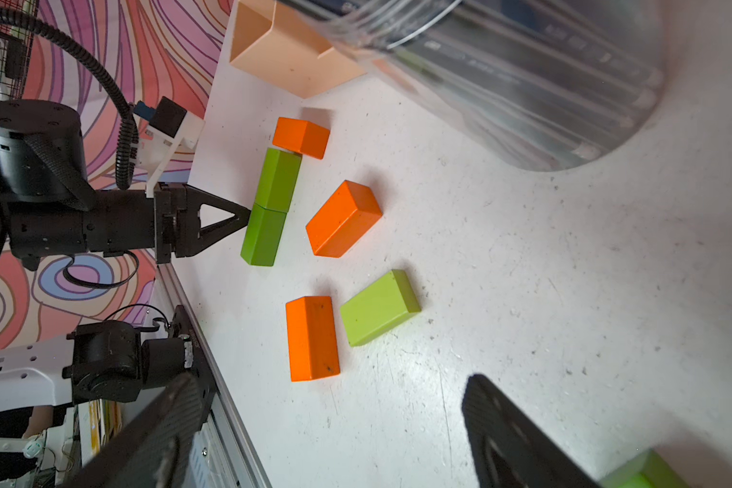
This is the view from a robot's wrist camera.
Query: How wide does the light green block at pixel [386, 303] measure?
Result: about 3.2 centimetres
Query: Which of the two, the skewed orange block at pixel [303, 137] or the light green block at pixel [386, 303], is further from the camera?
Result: the skewed orange block
